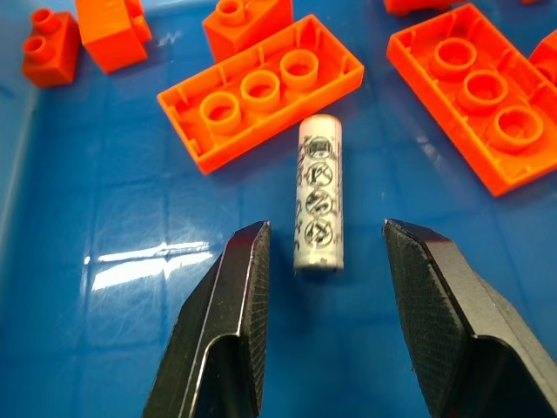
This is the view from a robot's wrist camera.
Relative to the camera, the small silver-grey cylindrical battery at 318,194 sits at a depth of 10.4 cm.
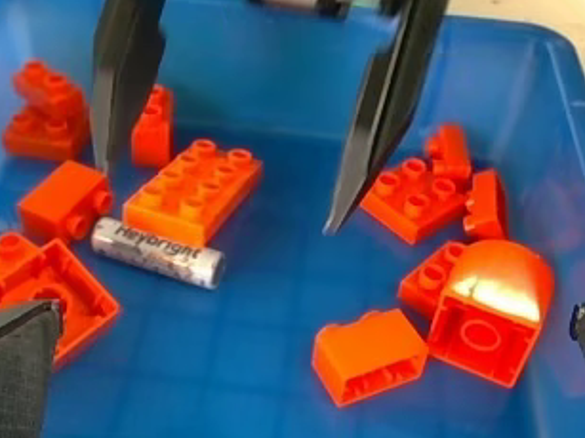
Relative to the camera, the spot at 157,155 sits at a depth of 29.3 cm.
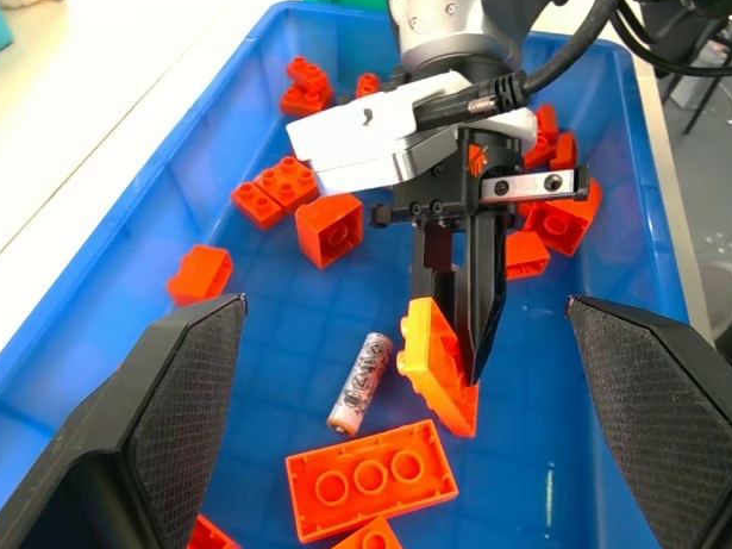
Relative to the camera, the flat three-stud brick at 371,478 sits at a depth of 16.7 cm.
